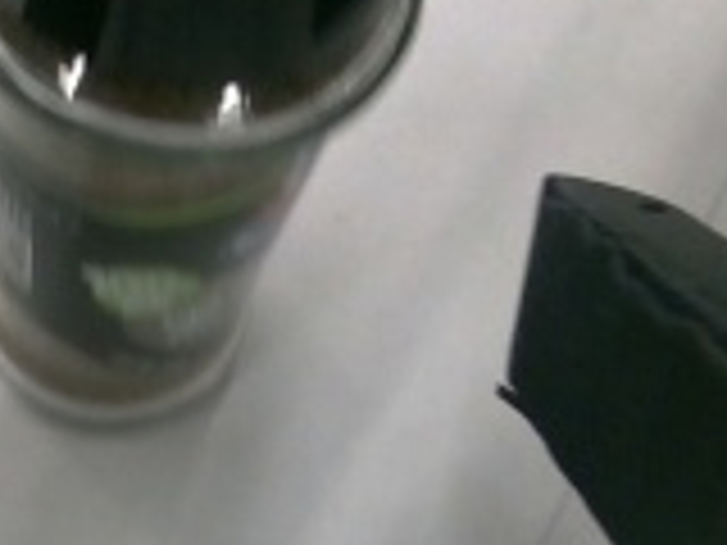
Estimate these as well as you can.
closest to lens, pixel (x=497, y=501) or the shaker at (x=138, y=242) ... shaker at (x=138, y=242)
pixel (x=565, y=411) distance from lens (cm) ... 10.3
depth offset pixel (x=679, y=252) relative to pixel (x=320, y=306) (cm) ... -6.7
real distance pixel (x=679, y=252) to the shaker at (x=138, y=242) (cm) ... 4.9
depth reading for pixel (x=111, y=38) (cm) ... 7.0
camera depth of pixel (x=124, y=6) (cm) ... 6.7
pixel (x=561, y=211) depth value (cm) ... 10.3
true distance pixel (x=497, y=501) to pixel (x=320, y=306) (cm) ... 4.0
